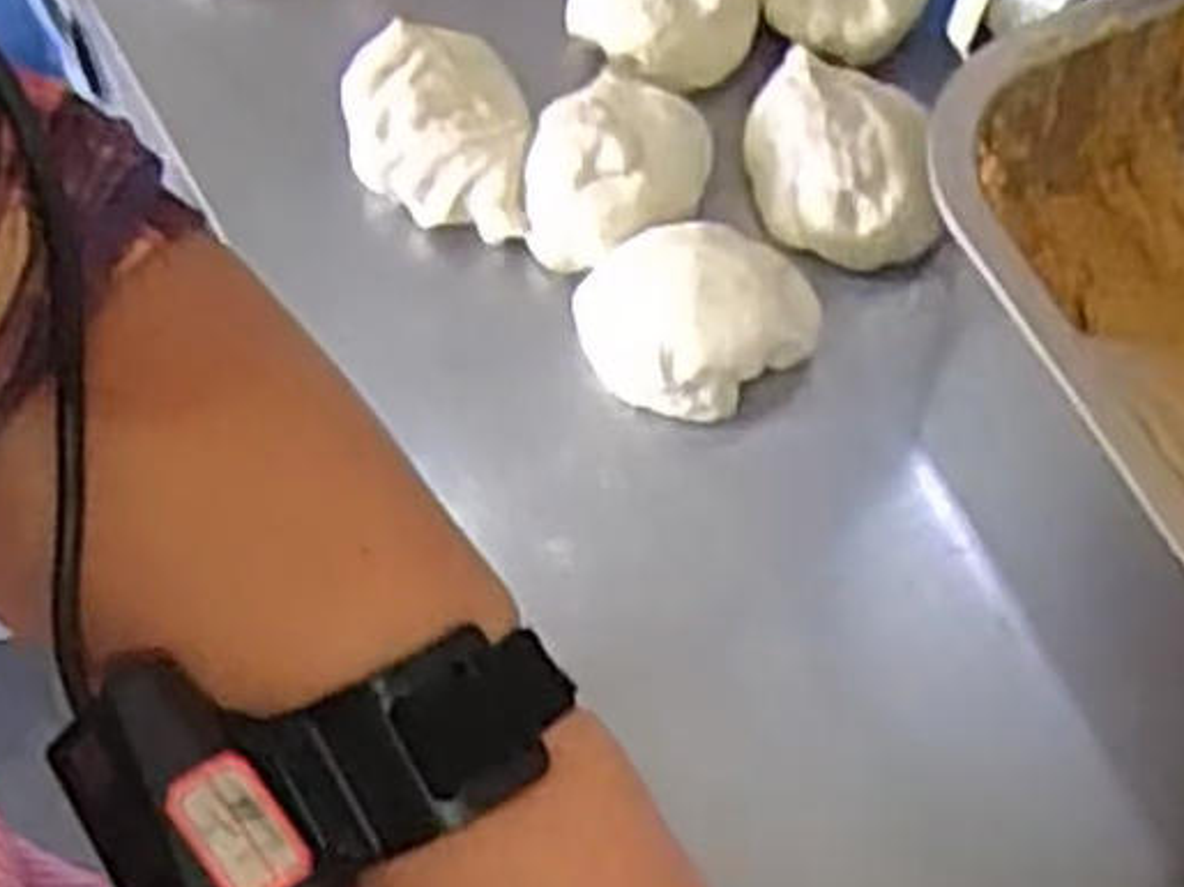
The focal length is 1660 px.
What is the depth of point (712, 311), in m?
0.568
